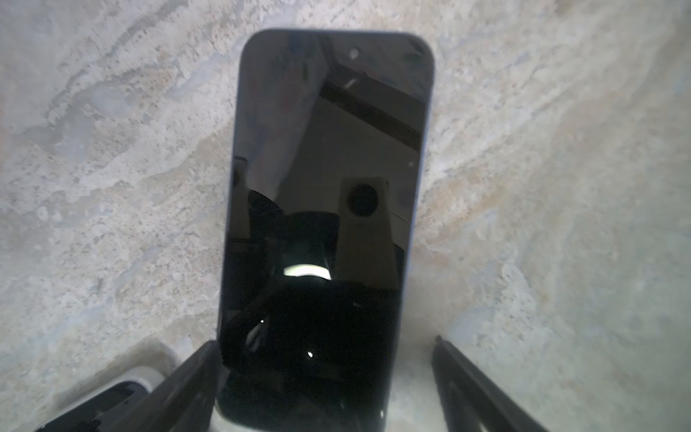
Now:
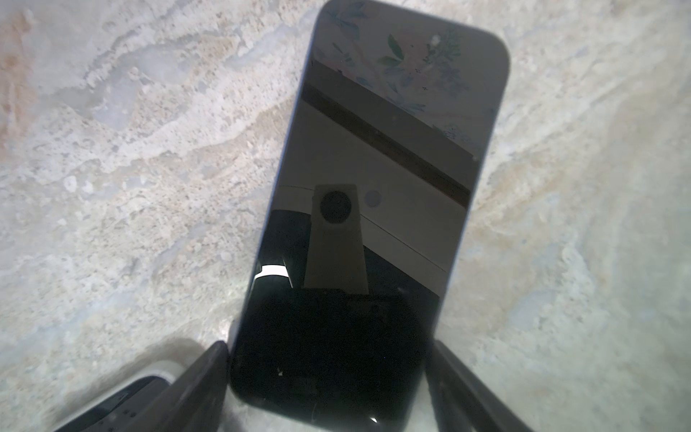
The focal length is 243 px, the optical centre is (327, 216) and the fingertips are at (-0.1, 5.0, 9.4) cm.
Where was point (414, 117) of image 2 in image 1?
[345, 137]
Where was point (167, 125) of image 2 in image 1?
[119, 157]
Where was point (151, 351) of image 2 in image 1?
[119, 360]
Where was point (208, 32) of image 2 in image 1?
[148, 66]
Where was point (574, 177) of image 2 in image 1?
[514, 192]
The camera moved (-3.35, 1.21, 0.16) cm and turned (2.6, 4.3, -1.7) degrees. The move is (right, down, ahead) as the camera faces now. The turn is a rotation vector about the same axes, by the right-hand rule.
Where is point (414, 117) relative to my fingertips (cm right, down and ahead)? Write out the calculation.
In image 1: (345, 137)
Lens distortion: small
Corrected for the turn = (345, 137) rotated by (-2.6, -4.3, 1.7) degrees = (329, 150)
Shift in x = 329 - 414 = -85 px
Pixels from centre = 329 - 327 = 2 px
Depth = (focal length · move right - pixels from centre · move ahead) / shift = (243 · (-3.35) - 2 · 0.16) / (-85) = (-814.05 - 0.32) / (-85) = -814.37 / (-85) = 9.6 cm
Right of the camera ≈ 3.5 cm
Down from the camera ≈ -3.7 cm
Offset = (right, down, depth) - fingertips = (3.5, -3.7, 9.6) - (-0.1, 5.0, 9.4) = (3.6, -8.7, 0.2) cm
Between the fingers? no
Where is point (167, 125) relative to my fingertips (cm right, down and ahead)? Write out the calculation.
In image 1: (119, 157)
Lens distortion: small
Corrected for the turn = (119, 157) rotated by (-2.6, -4.3, 1.7) degrees = (90, 158)
Shift in x = 90 - 167 = -77 px
Pixels from centre = 90 - 327 = -237 px
Depth = (focal length · move right - pixels from centre · move ahead) / shift = (243 · (-3.35) - (-237) · 0.16) / (-77) = (-814.05 - (-37.92)) / (-77) = -776.13 / (-77) = 10.1 cm
Right of the camera ≈ -6.6 cm
Down from the camera ≈ -3.6 cm
Offset = (right, down, depth) - fingertips = (-6.6, -3.6, 10.1) - (-0.1, 5.0, 9.4) = (-6.5, -8.6, 0.7) cm
Between the fingers? no
